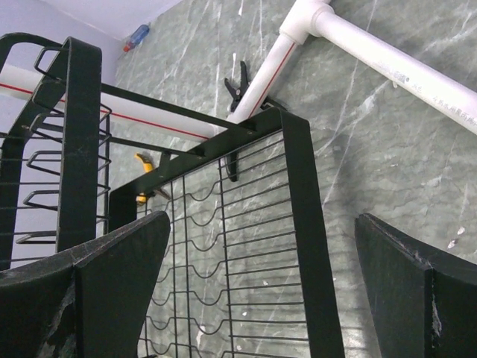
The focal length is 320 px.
Query: Which of these is nearer to the robot's fingertips: the dish rack located at 243,302 or the white pipe located at 19,80?
Result: white pipe
